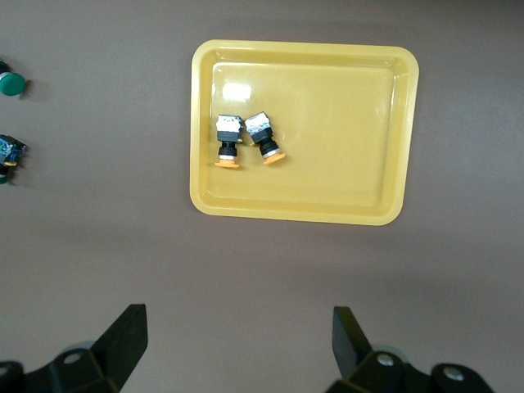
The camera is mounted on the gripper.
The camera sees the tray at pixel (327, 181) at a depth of 20.4 inches.
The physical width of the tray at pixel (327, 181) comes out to 13.4 inches.
